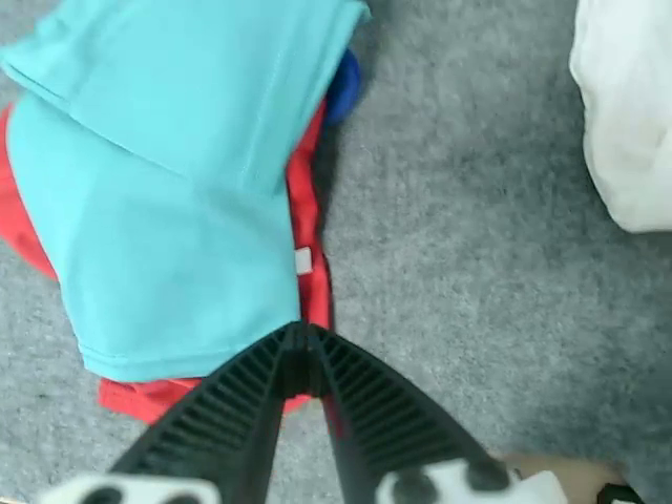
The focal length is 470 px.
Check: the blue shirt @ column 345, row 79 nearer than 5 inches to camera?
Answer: no
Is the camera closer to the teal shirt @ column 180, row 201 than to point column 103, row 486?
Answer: no
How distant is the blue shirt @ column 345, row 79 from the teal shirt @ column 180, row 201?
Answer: approximately 3.8 inches
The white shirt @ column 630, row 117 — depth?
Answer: approximately 8.3 inches
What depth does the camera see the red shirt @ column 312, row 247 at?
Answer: approximately 10.0 inches
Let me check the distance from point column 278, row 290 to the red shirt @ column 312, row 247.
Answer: approximately 1.2 inches
